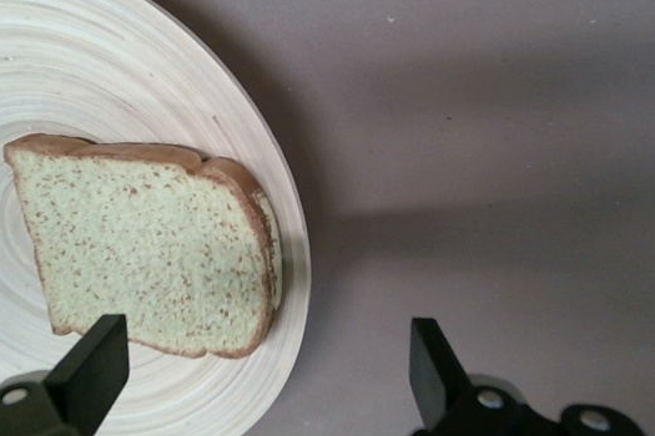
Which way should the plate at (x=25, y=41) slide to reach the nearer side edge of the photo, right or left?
Left.

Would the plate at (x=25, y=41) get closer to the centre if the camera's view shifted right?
No.

